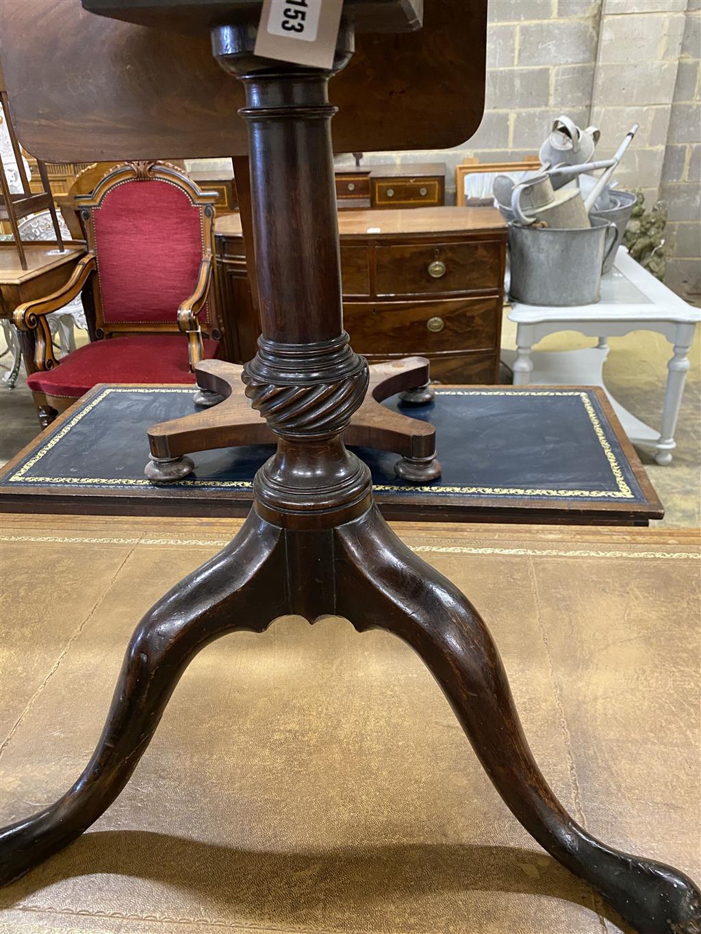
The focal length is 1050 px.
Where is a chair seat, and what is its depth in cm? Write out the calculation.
Location: (120, 365)
Edges: (27, 381), (218, 345)
Size in pixels = sqrt((218 - 27)^2 + (381 - 345)^2) = 194 px
True size ≈ 61.1 cm
Depth = focal length * true size / size in pixels = 1050 * 61.1 / 194 = 330.7 cm
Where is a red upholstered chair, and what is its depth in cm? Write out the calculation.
Location: (133, 289)
Edges: (45, 425), (181, 171)
Size in pixels = sqrt((181 - 45)^2 + (425 - 171)^2) = 288 px
True size ≈ 96.4 cm
Depth = focal length * true size / size in pixels = 1050 * 96.4 / 288 = 351.5 cm
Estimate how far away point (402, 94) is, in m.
1.919
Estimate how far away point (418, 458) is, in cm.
224.6
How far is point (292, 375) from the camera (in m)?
1.647
